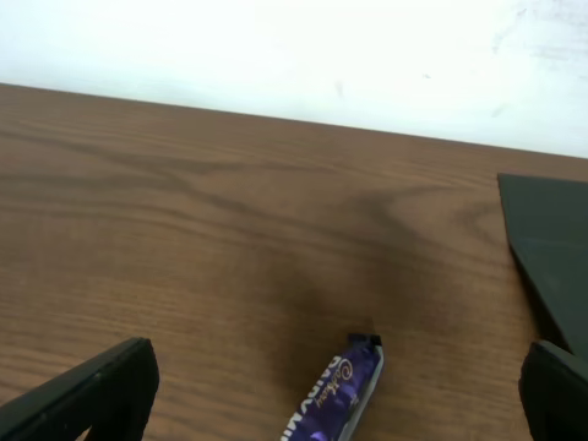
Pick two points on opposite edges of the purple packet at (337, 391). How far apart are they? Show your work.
True size ≈ 3.2 cm
Opposite edges: (318, 382), (364, 405)
Apparent size = sqrt((364 - 318)^2 + (405 - 382)^2) = 51 px
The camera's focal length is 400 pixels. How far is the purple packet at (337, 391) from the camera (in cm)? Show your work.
Distance = focal length * true size / apparent size = 400 * 3.2 / 51 = 25.1 cm
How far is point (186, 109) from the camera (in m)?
0.433
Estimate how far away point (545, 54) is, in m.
0.364
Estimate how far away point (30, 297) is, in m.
0.301
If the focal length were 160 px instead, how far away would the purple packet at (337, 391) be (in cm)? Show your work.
Distance = focal length * true size / apparent size = 160 * 3.2 / 51 = 10.0 cm
